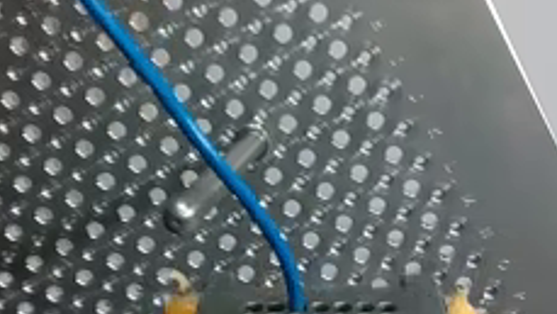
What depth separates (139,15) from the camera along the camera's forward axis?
375mm

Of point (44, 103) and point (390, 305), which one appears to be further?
point (44, 103)

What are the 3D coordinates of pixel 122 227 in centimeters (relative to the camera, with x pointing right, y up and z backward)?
(-8.4, -3.8, -39.6)

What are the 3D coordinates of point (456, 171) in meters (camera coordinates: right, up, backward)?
(0.090, -0.007, -0.370)

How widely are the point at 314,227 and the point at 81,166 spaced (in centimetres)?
12.7

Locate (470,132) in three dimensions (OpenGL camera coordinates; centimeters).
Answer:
(9.6, 1.2, -36.5)

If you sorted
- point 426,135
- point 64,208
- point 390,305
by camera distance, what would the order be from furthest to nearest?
point 64,208, point 426,135, point 390,305

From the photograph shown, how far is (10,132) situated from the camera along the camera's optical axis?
0.394 meters

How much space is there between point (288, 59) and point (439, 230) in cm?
11.7

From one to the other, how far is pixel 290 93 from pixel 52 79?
0.402 feet

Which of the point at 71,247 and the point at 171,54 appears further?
the point at 71,247

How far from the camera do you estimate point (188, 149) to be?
0.384 m

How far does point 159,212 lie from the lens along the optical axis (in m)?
0.392

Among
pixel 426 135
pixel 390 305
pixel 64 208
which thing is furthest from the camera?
pixel 64 208

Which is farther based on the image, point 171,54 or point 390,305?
point 171,54

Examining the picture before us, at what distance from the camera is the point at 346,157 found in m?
0.375

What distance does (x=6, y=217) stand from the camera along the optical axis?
0.402 meters

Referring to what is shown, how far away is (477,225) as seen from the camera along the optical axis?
1.224ft

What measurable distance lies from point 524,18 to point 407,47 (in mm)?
57

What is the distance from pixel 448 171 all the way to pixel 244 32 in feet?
0.406

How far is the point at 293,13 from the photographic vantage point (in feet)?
1.199

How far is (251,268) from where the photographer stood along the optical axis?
39.2 centimetres

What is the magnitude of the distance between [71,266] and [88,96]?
94 millimetres
